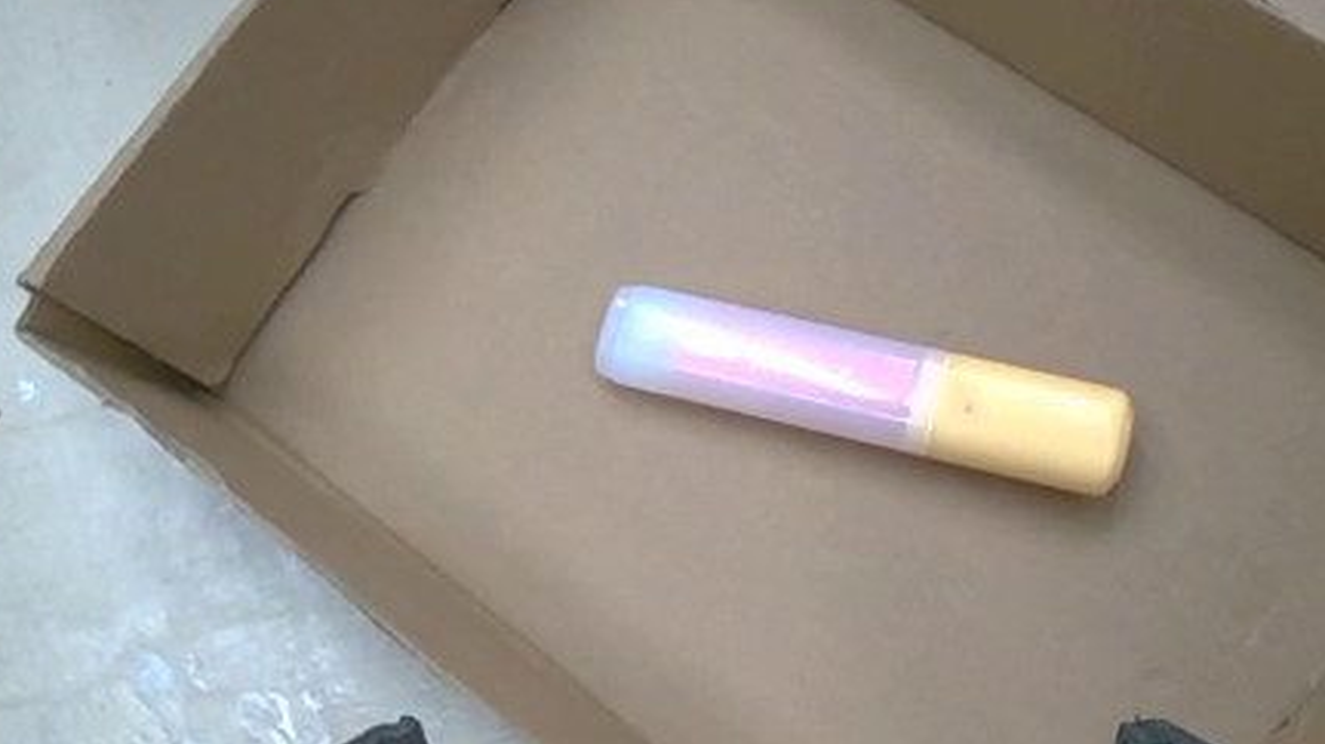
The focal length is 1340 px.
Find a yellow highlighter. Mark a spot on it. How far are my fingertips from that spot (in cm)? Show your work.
Where the fingertips would meet: at (773, 710), depth ≈ 14.8 cm
Yellow highlighter: at (1031, 425), depth ≈ 28.0 cm
Forward = object depth - fingertip depth = 28.0 - 14.8 = 13.2 cm
Right of the fingertips ≈ 5.2 cm
Down from the fingertips ≈ -3.6 cm
Total distance = √(forward² + right² + down²) = √(13.2² + 5.2² + (-3.6)²) = 14.6 cm
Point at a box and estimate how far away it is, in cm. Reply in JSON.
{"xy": [696, 38], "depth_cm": 33.0}
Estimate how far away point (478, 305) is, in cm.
31.9
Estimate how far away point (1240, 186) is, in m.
0.299
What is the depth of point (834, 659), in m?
0.292
